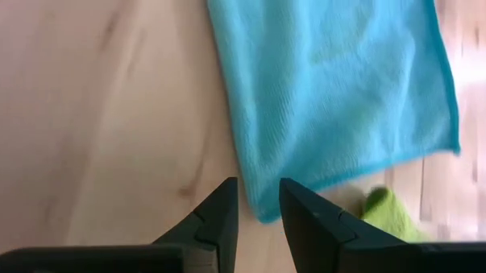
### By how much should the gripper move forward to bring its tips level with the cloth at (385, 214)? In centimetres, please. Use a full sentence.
The approach-axis offset between the TCP and the cloth at (385, 214) is 3.0 centimetres.

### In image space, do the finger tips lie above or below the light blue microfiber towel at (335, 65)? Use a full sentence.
The finger tips appear below the light blue microfiber towel at (335, 65) in the photo.

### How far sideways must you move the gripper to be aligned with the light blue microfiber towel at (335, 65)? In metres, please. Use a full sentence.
Relative to the jaws, the side-to-side position of the light blue microfiber towel at (335, 65) is 0.050 metres right.

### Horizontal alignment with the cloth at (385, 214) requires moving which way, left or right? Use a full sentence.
To bring the tool in line with the cloth at (385, 214), nudge it right.

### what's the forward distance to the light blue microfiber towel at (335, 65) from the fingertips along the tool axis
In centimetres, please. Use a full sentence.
Projected onto the approach axis, the distance from the fingertips to the light blue microfiber towel at (335, 65) comes to 7.8 centimetres.

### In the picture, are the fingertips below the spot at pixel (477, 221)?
No.

